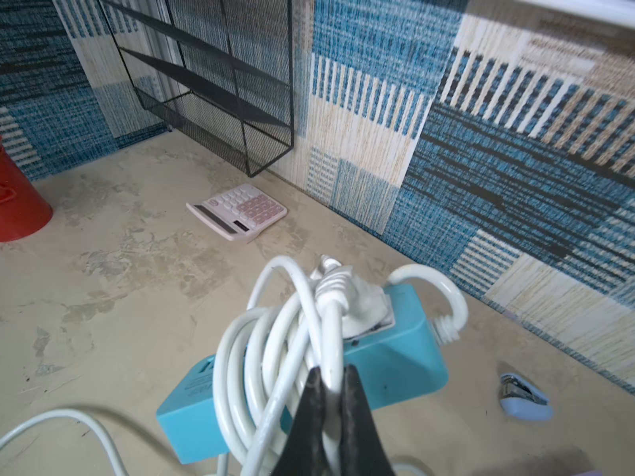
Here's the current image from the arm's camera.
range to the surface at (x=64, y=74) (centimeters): 55.9
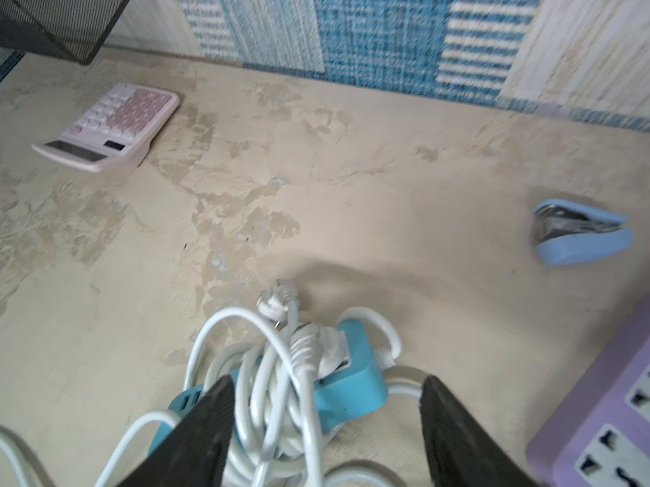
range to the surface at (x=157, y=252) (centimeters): 30.4
